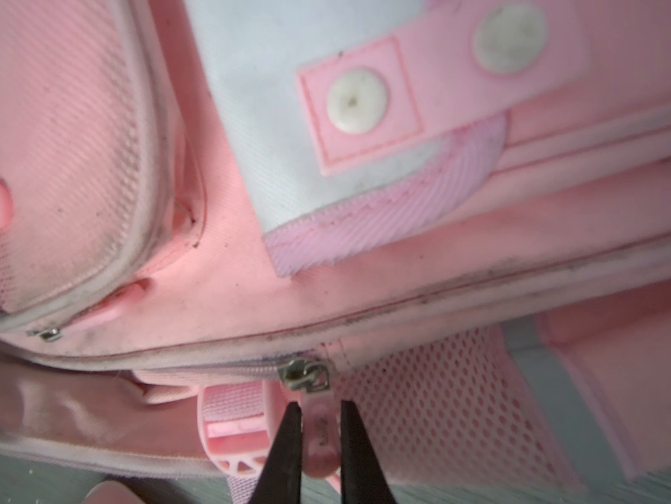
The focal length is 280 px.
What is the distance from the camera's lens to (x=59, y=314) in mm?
87

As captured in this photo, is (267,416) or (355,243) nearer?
(355,243)

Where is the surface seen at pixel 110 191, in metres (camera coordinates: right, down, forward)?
(-0.058, -0.014, 0.070)

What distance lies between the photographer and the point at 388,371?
98 mm

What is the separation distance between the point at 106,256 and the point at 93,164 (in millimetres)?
23

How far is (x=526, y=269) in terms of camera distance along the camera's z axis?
7.4 centimetres

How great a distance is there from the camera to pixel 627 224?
0.219 ft

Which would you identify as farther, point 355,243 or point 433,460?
point 433,460

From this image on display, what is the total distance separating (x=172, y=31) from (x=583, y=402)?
0.137m

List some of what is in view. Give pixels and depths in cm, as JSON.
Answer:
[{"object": "pink buckle", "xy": [237, 427], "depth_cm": 9.4}]

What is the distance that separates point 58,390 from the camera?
111 mm

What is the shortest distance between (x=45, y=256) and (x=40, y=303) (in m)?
0.015

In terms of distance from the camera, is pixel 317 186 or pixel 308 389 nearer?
pixel 317 186

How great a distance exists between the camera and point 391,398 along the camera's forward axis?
95 mm

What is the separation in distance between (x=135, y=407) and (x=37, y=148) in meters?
0.096

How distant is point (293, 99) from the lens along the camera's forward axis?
6.0 cm

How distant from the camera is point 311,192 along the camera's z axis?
0.212ft

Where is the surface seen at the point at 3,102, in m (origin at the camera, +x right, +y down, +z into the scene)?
(-0.093, -0.039, 0.075)
